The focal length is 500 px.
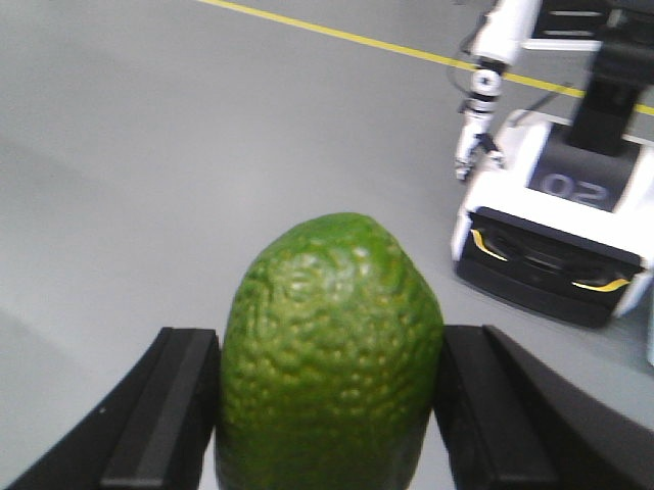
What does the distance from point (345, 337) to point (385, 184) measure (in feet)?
5.436

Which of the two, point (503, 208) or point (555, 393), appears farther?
point (503, 208)

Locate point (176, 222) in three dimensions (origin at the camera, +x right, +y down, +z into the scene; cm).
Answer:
(-48.6, -1.7, 163.0)

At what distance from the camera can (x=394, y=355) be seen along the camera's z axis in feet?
0.338

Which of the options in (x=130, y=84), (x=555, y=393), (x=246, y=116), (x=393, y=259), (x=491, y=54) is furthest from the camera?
(x=130, y=84)

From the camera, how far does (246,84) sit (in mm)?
2209

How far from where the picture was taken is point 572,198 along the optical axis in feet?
3.982

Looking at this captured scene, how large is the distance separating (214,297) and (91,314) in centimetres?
32.9

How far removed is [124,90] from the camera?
86.52 inches

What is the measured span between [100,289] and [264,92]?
1.105 metres

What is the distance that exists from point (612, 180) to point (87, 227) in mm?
1491

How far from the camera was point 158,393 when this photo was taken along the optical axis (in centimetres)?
9.8

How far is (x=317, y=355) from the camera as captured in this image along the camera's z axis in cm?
9.9

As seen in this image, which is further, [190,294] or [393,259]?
[190,294]

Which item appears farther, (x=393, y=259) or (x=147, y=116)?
(x=147, y=116)

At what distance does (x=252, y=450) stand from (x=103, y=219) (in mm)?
1692

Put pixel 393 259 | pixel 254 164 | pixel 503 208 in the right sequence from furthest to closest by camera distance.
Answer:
pixel 254 164 > pixel 503 208 > pixel 393 259

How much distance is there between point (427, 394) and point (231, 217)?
1560 millimetres

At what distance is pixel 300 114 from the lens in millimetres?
2038

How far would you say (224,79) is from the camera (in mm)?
2247

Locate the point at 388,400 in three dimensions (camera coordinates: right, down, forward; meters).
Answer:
(0.013, 0.036, 0.104)

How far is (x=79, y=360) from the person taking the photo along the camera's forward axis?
128.8 cm

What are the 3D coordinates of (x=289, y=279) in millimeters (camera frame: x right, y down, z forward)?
(-8, 11, 104)
